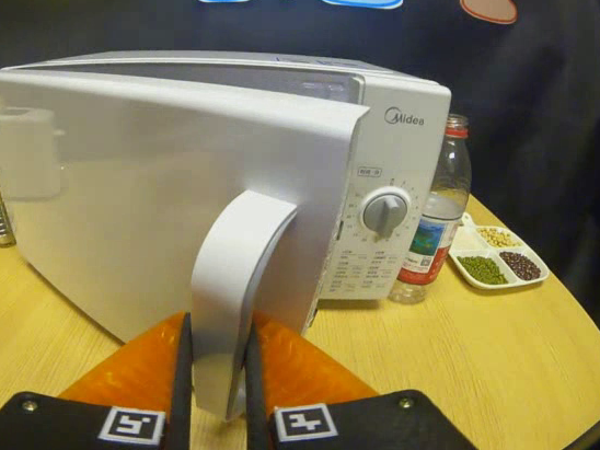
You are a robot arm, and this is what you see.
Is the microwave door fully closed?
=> No, it's partly open.
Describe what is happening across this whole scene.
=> A gripper with orange fingers is holding the handle of a white microwave whose door is partly open. Beside the microwave are a clear plastic bottle with a red cap and a white divided dish of beans and grains. Everything sits in front of a dark backdrop.
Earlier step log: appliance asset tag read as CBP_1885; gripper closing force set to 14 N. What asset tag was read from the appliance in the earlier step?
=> The asset tag was read as CBP_1885.
For my depth test, please say which of the door handle at pixel x=233, y=281 and the spot at pixel x=172, y=42 is the farther object.
=> The spot at pixel x=172, y=42
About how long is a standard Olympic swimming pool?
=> A standard Olympic swimming pool is 50 metres long.
For the spot at pixel x=216, y=335 and the spot at pixel x=424, y=18, which is farther from the camera?
=> The spot at pixel x=424, y=18
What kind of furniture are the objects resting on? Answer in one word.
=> Table
how far away is the spot at pixel x=438, y=198 from the camera in this shot
I need it in inches.
=> Approx. 12.0 inches
